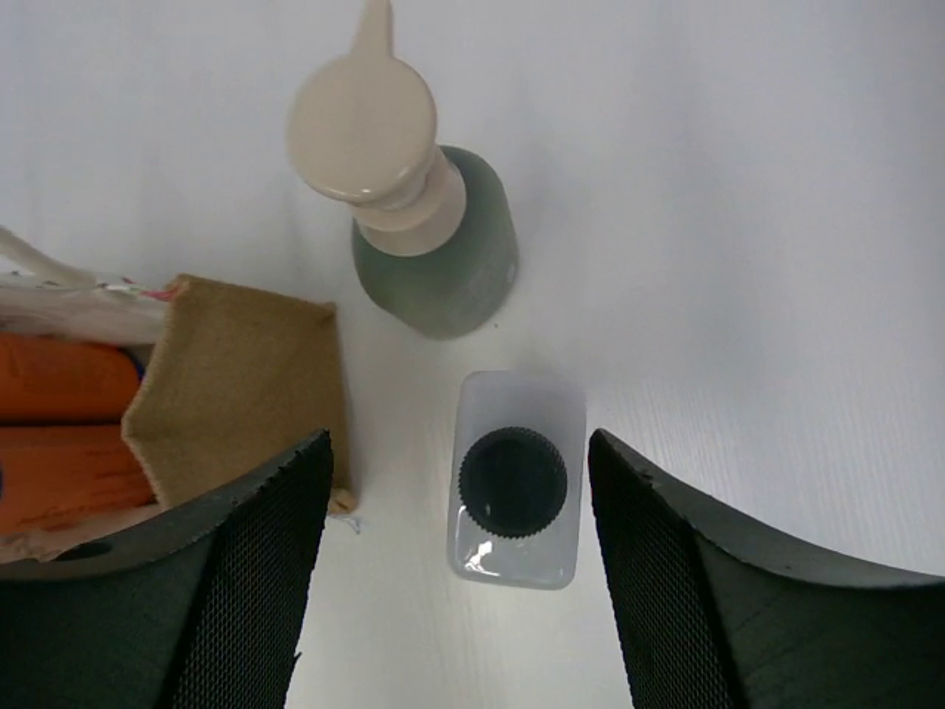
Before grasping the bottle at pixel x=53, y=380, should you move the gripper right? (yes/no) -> No
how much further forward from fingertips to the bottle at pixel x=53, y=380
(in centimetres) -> 12.1 centimetres
